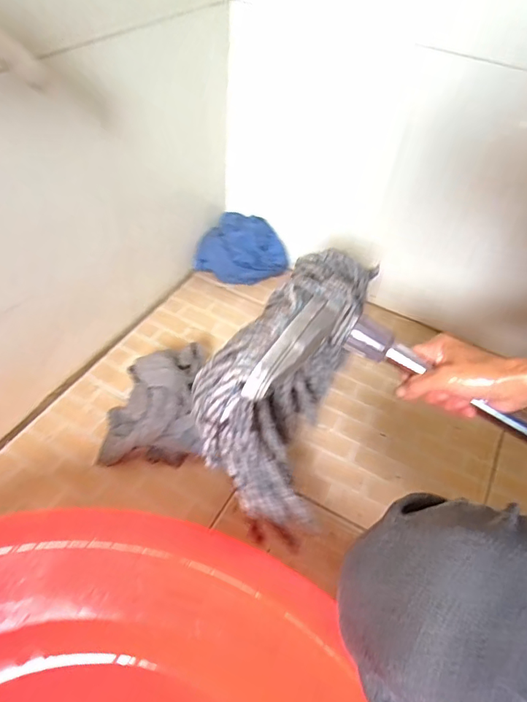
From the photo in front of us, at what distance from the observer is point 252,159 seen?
88.3cm

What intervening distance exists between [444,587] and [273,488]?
0.285 m

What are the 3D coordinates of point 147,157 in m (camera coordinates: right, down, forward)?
(-0.175, -0.293, 0.745)

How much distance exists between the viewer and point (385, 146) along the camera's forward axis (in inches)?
29.29

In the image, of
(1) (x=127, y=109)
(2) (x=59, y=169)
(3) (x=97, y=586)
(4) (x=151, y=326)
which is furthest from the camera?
(4) (x=151, y=326)

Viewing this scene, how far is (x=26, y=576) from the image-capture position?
0.437m

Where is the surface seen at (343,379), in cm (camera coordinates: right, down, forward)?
(13.1, 4.7, 80.8)

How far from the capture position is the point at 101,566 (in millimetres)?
435

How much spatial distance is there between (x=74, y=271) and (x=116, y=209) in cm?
11.1

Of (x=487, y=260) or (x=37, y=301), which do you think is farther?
(x=487, y=260)

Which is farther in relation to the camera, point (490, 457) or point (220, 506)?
point (490, 457)

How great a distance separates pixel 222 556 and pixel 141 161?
22.62 inches

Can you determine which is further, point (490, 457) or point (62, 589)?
point (490, 457)

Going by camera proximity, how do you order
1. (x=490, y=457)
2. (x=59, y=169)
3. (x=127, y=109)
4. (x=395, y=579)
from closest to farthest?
1. (x=395, y=579)
2. (x=59, y=169)
3. (x=127, y=109)
4. (x=490, y=457)

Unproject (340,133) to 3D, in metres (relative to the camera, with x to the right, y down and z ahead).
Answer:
(0.121, -0.343, 0.774)

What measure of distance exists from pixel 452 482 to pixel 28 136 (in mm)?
684

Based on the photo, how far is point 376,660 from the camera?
0.793 feet

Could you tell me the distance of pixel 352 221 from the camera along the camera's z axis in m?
0.861

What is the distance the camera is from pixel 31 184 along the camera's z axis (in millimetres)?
556

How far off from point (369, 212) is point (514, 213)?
22.0 cm

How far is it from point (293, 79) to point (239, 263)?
1.051ft

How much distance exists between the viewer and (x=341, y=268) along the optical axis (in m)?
0.558

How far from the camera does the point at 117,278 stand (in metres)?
0.778
